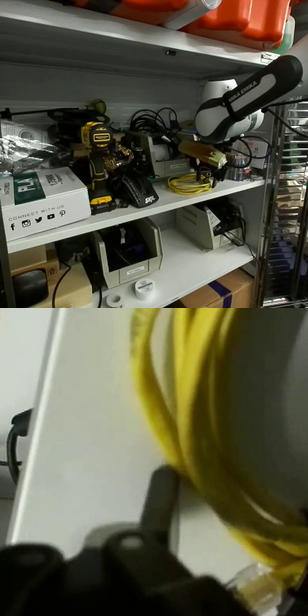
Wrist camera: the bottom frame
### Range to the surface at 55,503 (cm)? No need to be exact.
17 cm

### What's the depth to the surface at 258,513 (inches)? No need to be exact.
7 in

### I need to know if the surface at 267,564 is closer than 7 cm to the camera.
No

